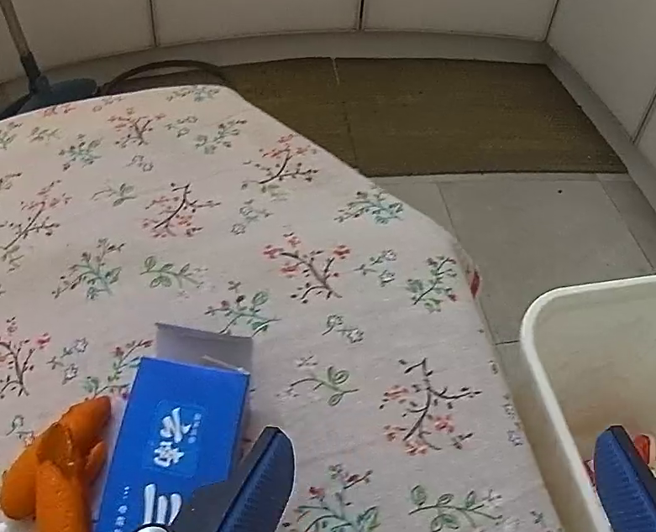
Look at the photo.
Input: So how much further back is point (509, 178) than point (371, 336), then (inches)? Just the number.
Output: 20.1
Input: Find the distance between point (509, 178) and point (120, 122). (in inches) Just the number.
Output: 24.1
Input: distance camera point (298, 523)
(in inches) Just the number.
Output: 8.8
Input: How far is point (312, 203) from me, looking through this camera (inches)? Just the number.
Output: 14.8
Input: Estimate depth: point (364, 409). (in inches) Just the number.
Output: 10.3
